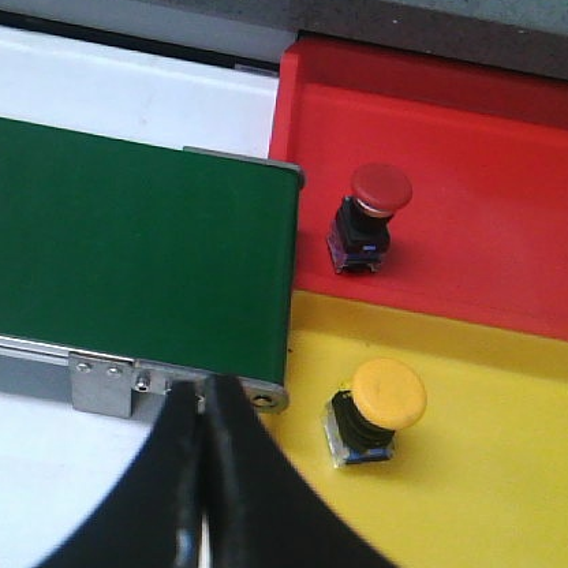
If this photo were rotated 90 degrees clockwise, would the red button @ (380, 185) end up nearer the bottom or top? bottom
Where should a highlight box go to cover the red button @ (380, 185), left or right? right
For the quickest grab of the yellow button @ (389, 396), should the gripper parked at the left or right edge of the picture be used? right
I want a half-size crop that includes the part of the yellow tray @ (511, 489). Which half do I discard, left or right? left
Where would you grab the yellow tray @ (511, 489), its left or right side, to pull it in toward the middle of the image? left
